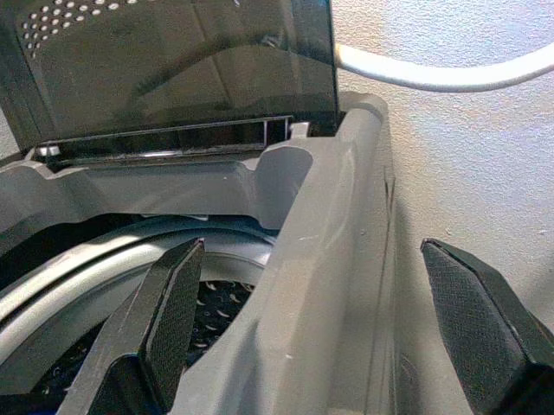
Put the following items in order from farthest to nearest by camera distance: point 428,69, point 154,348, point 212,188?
point 212,188 > point 428,69 > point 154,348

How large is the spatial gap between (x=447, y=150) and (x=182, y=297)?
40.9 cm

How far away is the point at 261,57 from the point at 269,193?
11.5 centimetres

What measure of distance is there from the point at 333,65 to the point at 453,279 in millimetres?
216

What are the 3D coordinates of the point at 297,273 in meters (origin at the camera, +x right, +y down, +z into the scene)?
(0.008, 0.029, 0.144)

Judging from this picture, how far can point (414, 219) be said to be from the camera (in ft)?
1.561

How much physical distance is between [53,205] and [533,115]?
57.2cm

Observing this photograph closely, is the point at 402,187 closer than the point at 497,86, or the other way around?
the point at 497,86

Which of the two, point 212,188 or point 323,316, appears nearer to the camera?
point 323,316

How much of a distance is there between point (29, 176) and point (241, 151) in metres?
0.293

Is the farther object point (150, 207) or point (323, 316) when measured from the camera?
point (150, 207)

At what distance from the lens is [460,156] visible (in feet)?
1.361

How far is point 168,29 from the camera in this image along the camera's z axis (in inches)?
12.45

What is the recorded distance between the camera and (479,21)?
351 mm

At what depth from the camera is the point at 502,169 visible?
40.4 centimetres

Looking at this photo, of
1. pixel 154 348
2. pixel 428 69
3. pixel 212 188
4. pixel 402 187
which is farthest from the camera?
pixel 402 187

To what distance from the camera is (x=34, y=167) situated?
1.409 feet

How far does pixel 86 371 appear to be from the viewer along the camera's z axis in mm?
65

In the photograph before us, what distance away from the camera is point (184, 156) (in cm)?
36.4

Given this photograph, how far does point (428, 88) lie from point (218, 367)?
10.21 inches

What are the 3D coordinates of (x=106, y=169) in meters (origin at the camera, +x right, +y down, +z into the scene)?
(-0.204, -0.039, 0.413)

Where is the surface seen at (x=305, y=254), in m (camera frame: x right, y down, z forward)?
(0.012, 0.023, 0.153)

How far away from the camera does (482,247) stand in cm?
45.8
